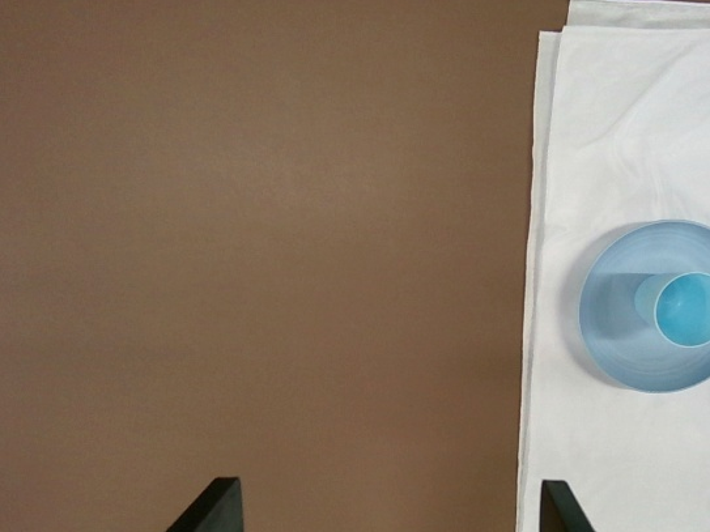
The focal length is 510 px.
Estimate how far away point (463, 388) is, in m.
0.621
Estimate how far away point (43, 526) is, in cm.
67.7
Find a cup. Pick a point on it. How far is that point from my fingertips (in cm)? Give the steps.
Where the fingertips would meet: pixel (390, 509), depth ≈ 16.4 cm
Cup: pixel (687, 306), depth ≈ 54.9 cm
Ahead = object depth − fingertip depth = 54.9 − 16.4 = 38.5 cm
Right of the fingertips ≈ 29.9 cm
Down from the fingertips ≈ -7.5 cm
Total distance = √(ahead² + right² + down²) = √(38.5² + 29.9² + (-7.5)²) = 49.3 cm
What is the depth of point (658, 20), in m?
0.536
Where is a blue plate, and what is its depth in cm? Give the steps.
Pixel: (629, 350)
Edge pixels: (666, 221), (666, 391)
Span in the image = 391 − 221 = 170 px
Real span ≈ 19.6 cm
Depth = focal length × real span / span in the image = 510 × 19.6 / 170 = 58.8 cm
